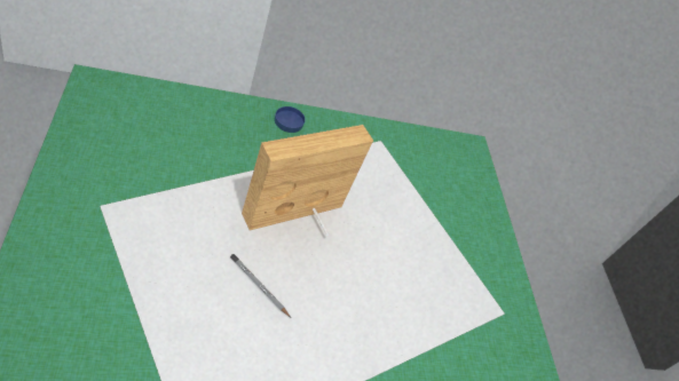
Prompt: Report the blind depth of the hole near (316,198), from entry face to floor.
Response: Approx. 0.007 m.

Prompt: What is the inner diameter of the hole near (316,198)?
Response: Approx. 0.047 m.

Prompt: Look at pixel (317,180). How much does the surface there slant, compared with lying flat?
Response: Approx. 90 deg.

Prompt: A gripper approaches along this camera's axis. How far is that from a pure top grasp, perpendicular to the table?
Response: Approx. 42 deg.

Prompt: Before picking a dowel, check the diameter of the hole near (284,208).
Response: Approx. 0.037 m.

